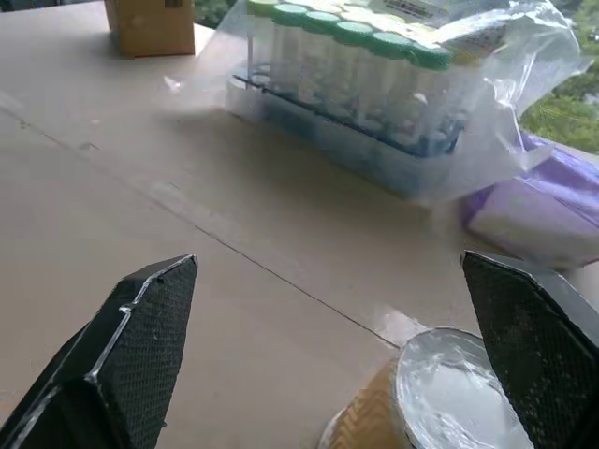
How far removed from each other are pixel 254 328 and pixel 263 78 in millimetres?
254

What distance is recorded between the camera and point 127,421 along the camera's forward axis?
62 millimetres

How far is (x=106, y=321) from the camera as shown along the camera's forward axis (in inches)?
2.51

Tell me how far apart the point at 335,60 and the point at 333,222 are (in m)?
0.138

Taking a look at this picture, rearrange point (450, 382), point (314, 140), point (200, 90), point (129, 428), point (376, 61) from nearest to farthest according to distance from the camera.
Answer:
point (129, 428) < point (450, 382) < point (376, 61) < point (314, 140) < point (200, 90)

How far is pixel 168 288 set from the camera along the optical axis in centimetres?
8.2

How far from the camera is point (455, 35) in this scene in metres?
0.268

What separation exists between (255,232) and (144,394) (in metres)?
0.220

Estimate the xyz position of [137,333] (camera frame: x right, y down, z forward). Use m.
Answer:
(-0.028, 0.020, 0.066)

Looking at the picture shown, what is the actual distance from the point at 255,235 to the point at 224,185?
6.8 centimetres

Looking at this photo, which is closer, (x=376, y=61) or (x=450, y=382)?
(x=450, y=382)

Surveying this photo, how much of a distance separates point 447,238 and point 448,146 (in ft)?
0.244

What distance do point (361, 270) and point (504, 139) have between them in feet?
0.447

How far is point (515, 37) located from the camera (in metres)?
0.257

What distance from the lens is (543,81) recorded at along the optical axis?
0.286m

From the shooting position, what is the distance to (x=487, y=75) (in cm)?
26.4

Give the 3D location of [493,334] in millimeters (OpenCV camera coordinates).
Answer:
(47, 26, 85)

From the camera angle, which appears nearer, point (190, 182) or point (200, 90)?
point (190, 182)

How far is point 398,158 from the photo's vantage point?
0.317m

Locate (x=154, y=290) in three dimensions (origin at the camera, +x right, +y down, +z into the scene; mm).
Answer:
(-28, 13, 75)

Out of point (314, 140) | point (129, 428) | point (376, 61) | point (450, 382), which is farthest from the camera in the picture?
point (314, 140)

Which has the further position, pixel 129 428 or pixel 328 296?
pixel 328 296

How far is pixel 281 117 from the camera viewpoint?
376 mm
